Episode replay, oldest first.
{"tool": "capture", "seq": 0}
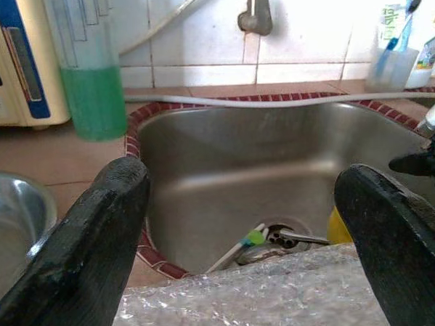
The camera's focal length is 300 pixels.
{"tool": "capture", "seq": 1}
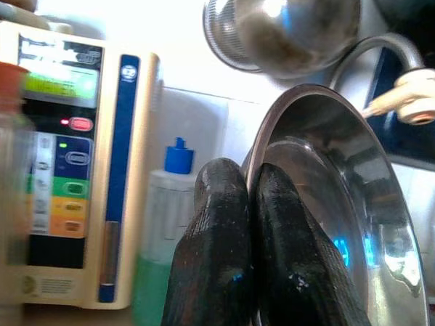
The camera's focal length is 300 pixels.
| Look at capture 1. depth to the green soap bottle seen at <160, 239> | 299 millimetres. |
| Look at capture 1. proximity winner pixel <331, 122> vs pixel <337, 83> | Pixel <331, 122>. |
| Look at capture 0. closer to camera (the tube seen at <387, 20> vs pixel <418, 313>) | Pixel <418, 313>. |
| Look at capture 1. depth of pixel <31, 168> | 277 millimetres. |
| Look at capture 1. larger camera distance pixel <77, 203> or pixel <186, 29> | Pixel <186, 29>. |
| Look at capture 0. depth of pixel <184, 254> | 401 millimetres. |
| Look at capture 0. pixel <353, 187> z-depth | 92 millimetres. |
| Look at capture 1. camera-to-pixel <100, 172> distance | 286 millimetres. |
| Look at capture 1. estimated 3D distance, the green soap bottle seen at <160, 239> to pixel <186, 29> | 335 millimetres. |
